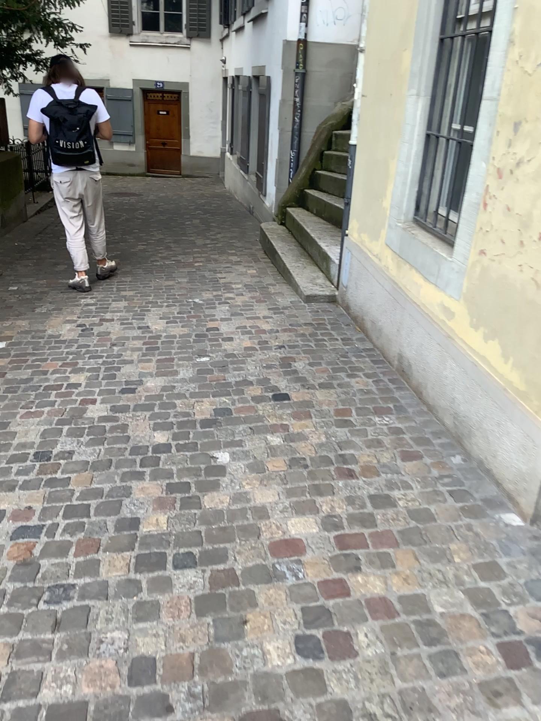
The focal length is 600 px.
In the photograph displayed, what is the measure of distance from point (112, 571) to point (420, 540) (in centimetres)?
102

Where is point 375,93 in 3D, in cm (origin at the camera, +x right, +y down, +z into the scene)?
(64, -158, 363)

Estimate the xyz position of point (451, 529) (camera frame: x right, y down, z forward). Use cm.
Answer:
(63, 61, 207)

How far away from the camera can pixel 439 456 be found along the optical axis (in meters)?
2.51

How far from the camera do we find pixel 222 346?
12.2 feet

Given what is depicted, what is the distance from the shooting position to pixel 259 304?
4.58m

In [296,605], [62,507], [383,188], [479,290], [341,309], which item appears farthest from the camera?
[341,309]

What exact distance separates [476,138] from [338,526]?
1.60m

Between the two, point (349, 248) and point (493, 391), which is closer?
point (493, 391)

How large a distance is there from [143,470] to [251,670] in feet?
3.46

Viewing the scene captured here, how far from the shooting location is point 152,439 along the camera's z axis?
105 inches

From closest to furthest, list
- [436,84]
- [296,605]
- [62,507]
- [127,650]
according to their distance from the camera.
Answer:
1. [127,650]
2. [296,605]
3. [62,507]
4. [436,84]

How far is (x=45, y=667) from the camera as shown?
5.10 ft

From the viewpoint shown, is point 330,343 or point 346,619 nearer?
point 346,619

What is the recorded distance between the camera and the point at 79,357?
355 cm

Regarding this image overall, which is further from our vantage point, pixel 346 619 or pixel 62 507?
pixel 62 507

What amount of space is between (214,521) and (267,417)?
0.80 metres

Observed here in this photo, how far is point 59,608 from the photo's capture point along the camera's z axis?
1752mm

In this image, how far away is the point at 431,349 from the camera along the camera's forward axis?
2.86m

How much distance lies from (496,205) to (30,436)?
2.18 m

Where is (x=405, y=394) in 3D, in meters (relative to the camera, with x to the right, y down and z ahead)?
(0.71, 0.22, 3.09)

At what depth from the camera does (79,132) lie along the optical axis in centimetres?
444

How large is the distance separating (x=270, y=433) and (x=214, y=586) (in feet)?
3.11
